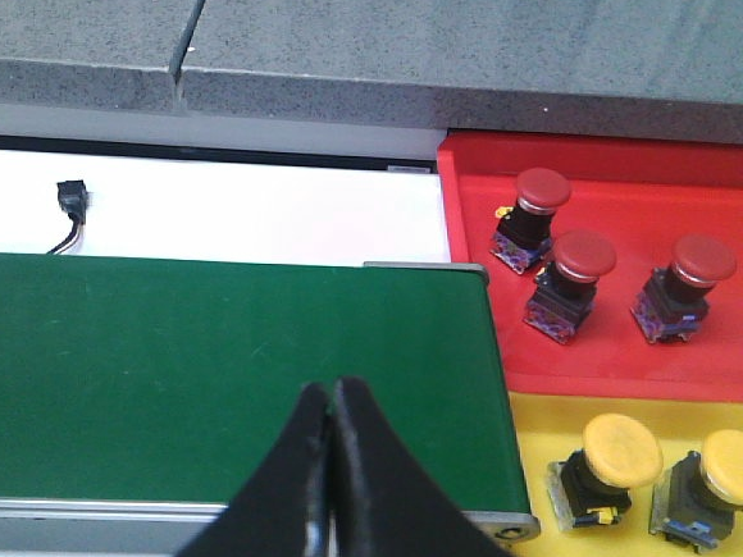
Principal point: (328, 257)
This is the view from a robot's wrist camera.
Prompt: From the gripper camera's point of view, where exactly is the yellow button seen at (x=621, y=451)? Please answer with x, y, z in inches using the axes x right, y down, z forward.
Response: (5.5, 3.7, 12.0)

